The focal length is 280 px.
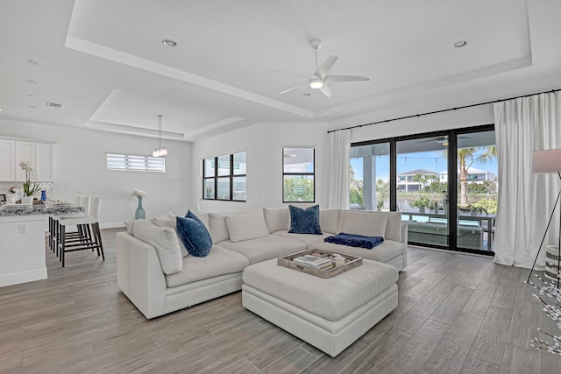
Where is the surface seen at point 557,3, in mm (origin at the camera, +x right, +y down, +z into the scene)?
(2372, -1566, 2410)

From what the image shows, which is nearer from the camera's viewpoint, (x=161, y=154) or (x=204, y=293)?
(x=204, y=293)

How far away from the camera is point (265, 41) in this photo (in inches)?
128

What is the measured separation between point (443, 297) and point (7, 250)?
512cm

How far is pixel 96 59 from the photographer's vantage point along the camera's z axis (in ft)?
11.1

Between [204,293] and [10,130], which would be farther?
[10,130]

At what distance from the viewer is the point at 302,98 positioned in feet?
17.5

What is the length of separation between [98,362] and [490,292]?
3852mm

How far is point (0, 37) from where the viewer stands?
2898 mm

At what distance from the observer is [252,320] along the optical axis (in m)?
2.58

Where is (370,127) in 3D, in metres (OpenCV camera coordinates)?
(1.92, -1.27, 6.03)

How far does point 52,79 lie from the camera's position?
4039 mm

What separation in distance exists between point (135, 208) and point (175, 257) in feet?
21.6

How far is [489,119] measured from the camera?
4.62 metres

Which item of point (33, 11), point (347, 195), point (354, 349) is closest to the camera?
point (354, 349)

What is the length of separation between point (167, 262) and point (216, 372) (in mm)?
1084

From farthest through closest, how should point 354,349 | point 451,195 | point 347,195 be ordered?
1. point 347,195
2. point 451,195
3. point 354,349

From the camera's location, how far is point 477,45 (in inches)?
132

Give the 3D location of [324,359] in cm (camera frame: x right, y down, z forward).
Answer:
(31, 123, 200)

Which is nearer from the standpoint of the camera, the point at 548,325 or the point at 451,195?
the point at 548,325

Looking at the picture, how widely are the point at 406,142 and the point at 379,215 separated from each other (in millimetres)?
2286

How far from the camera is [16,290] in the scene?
3.26 meters

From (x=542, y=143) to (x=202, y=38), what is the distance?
487 centimetres
